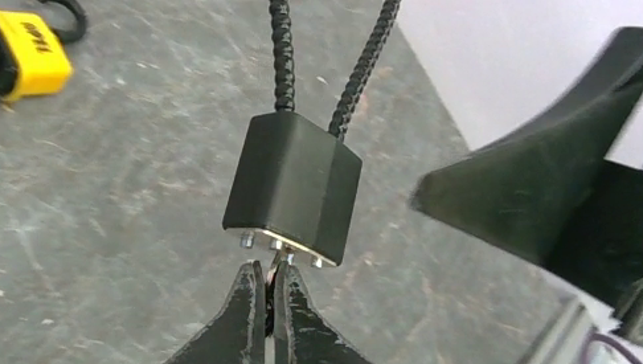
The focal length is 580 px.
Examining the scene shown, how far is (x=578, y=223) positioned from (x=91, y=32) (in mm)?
310

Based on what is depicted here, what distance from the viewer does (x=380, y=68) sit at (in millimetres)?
650

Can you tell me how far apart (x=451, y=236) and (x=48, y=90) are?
40.5cm

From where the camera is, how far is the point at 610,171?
8.96 inches

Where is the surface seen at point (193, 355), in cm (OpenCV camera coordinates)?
(-2.0, 2.7, 8.6)

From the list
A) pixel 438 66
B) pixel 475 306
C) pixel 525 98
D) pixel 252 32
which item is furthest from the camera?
pixel 438 66

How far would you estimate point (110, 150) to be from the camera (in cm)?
33.5

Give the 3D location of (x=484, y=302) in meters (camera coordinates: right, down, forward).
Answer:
(0.158, 0.118, 0.566)

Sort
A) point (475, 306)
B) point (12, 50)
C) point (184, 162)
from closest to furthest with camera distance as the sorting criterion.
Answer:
point (12, 50)
point (184, 162)
point (475, 306)

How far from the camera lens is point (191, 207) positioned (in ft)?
1.179

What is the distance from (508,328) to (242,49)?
0.371 metres

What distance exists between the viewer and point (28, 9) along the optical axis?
342 millimetres

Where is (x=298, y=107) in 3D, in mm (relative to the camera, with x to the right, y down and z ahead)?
(-21, -64, 499)

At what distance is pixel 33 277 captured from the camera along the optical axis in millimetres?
267

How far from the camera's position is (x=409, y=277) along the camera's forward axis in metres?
0.494

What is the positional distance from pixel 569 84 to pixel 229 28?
424 millimetres

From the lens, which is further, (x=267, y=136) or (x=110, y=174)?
(x=110, y=174)

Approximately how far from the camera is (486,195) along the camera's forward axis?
20.3 cm

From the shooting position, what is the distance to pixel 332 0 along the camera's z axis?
0.648 m

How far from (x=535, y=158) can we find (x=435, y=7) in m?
0.602

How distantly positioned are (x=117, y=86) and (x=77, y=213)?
0.332 ft

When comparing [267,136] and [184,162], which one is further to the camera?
[184,162]

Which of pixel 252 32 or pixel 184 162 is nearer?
pixel 184 162
